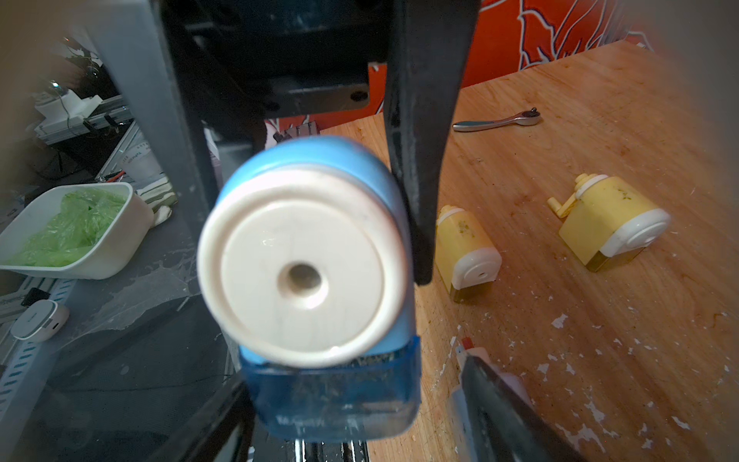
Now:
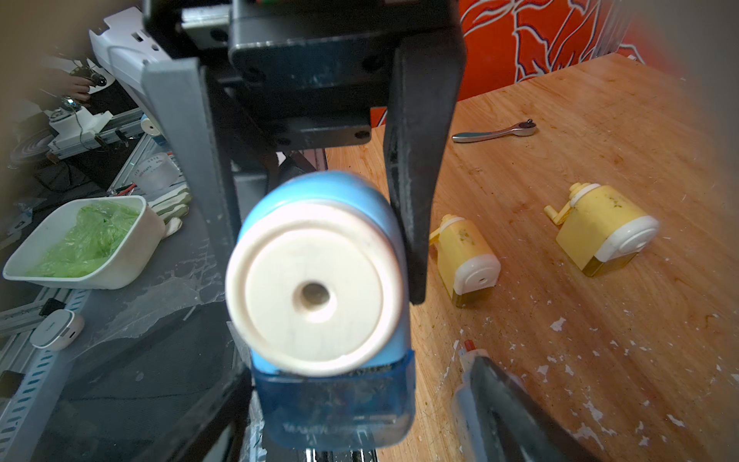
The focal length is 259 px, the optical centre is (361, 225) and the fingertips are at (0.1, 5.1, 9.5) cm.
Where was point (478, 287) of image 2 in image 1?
[478, 281]
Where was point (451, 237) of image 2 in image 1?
[450, 229]
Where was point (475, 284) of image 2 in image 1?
[475, 278]
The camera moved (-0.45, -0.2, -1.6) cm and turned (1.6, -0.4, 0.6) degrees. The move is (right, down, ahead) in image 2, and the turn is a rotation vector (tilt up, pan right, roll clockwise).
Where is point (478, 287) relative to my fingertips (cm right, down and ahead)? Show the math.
Same point in image 1: (478, 281)
Lens distortion: small
With the camera's turn undone = (478, 281) rotated by (-1.6, 0.4, -0.6) degrees = (482, 288)
Parallax in x = 482 − 478 = 4 px, too small to triangulate
Estimated depth ≈ 29.0 cm
Right of the camera ≈ 13.1 cm
Down from the camera ≈ 6.5 cm
Offset = (right, down, depth) − fingertips = (13.1, 6.5, 29.0) − (0.1, 5.1, 9.5) = (13.0, 1.4, 19.5) cm
Between the fingers? no
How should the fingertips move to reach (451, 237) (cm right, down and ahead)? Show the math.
Same point in image 1: (450, 229)
Lens distortion: small
With the camera's turn undone = (450, 229) rotated by (-1.6, 0.4, -0.6) degrees = (452, 235)
Parallax in y = 235 − 237 = -2 px, too small to triangulate
Estimated depth ≈ 29.8 cm
Right of the camera = (x − centre x) × depth ÷ focal length = (451 − 361) × 29.8 ÷ 259 = 10.4 cm
Down from the camera = (y − centre y) × depth ÷ focal length = (237 − 225) × 29.8 ÷ 259 = 1.4 cm
Offset = (right, down, depth) − fingertips = (10.4, 1.4, 29.8) − (0.1, 5.1, 9.5) = (10.3, -3.7, 20.3) cm
Between the fingers? no
